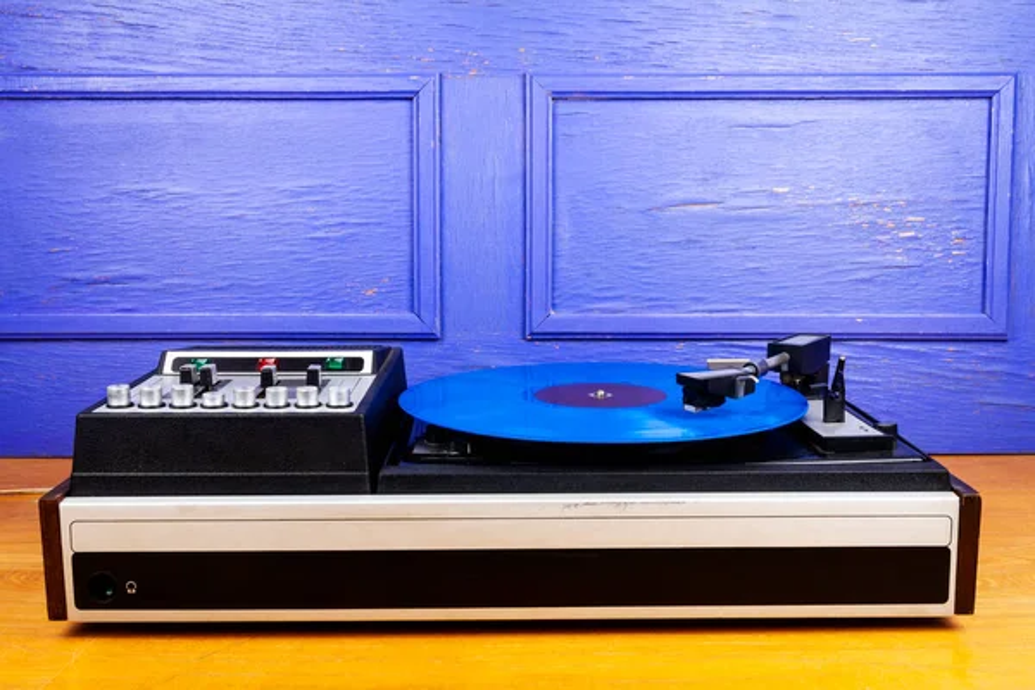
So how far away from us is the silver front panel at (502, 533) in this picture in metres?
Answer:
0.97 metres
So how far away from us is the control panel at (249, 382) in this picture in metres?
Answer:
1.12 metres
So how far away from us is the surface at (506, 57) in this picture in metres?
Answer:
1.41 metres
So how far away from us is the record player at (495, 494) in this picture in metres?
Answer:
0.98 metres
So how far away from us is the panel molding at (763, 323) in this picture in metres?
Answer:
1.42 metres
